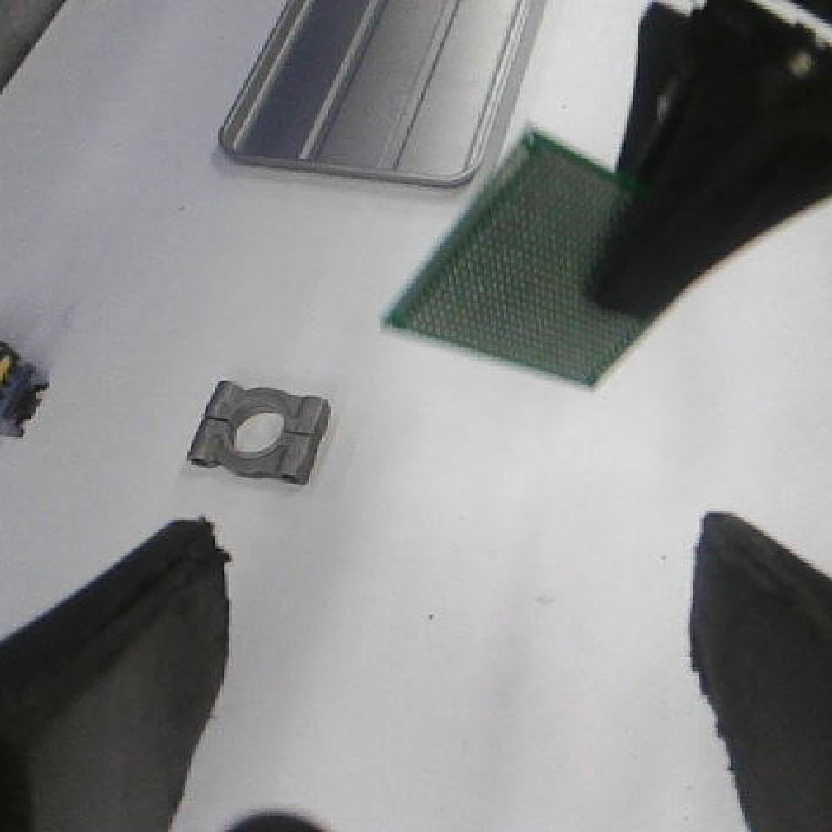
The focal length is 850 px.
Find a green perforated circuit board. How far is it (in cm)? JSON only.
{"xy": [501, 290], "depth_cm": 20.7}
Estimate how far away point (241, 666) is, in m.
0.322
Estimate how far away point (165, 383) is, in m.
0.390
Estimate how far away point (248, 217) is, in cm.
43.7
